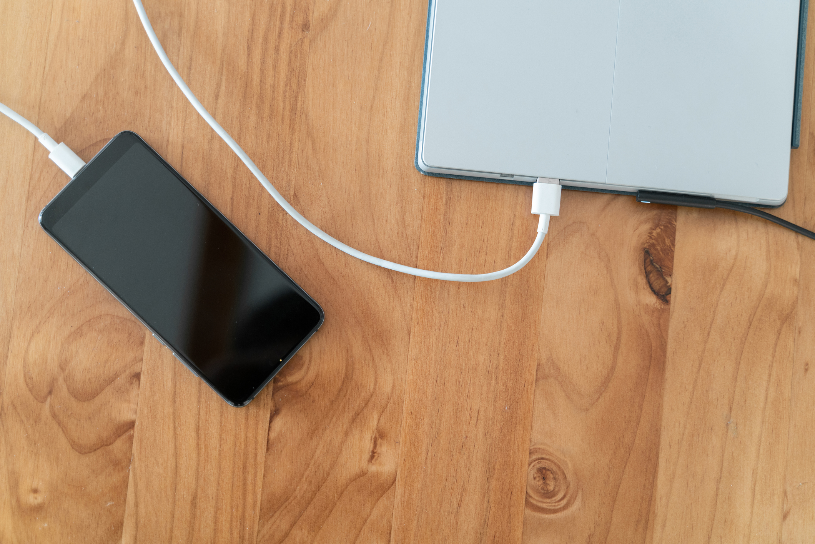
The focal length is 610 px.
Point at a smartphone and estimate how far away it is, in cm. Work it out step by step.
Position in the image: (181, 268)
Edges: (78, 173), (283, 364)
Span in pixels = √((283 − 78)² + (364 − 173)²) = 280 px
True span ≈ 15.0 cm
Distance = focal length × true span ÷ span in pixels = 610 × 15.0 ÷ 280 = 32.7 cm
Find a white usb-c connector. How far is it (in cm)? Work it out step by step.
Position in the image: (546, 201)
Edges: (544, 232), (548, 178)
Span in pixels = √((548 − 544)² + (232 − 178)²) = 54 px
True span ≈ 2.9 cm
Distance = focal length × true span ÷ span in pixels = 610 × 2.9 ÷ 54 = 32.8 cm
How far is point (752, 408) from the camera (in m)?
0.338
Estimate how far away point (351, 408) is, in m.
0.335
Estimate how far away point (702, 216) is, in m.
0.343
